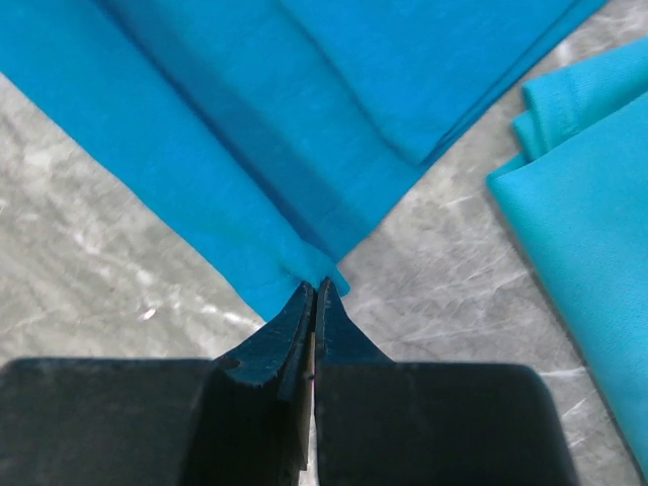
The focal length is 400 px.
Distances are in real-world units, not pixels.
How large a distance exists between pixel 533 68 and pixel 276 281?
14.5 centimetres

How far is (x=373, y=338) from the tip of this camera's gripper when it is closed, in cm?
6.9

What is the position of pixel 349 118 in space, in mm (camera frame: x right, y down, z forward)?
(8, -53, 175)

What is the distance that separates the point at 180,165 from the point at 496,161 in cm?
13.8

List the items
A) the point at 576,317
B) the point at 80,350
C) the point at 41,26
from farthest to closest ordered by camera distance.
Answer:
the point at 80,350 > the point at 576,317 > the point at 41,26

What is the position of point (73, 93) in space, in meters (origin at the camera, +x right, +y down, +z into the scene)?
(-0.104, -0.059, 0.158)

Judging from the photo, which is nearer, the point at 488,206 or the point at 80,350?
the point at 488,206

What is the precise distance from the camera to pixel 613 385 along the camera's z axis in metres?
0.189

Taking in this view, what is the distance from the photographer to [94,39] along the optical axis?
15.2 cm

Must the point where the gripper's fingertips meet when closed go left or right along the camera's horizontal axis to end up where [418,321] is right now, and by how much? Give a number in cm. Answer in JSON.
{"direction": "right", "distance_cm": 4.9}

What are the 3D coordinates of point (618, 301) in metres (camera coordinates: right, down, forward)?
(0.121, 0.026, 0.167)

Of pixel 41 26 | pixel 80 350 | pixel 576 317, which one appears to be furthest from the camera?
pixel 80 350

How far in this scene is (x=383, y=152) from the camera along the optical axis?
17.8 cm

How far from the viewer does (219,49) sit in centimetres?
16.8

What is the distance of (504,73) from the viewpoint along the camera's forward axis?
0.169 metres

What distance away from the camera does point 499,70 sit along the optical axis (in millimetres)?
168

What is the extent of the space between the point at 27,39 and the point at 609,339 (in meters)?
0.269

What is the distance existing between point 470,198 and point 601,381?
112 mm

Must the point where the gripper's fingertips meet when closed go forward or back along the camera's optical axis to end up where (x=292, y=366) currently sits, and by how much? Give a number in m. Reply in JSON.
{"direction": "back", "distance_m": 0.074}

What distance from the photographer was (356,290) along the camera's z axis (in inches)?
7.77

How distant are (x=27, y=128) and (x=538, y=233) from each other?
0.749 ft

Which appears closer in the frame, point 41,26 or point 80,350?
point 41,26

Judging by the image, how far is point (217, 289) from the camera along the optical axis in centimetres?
19.8

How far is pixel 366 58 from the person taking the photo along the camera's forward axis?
0.167 meters

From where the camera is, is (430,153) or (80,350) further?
(80,350)

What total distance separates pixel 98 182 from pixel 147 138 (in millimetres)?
43

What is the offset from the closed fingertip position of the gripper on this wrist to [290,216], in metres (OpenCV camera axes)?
(-0.014, -0.030, 0.037)
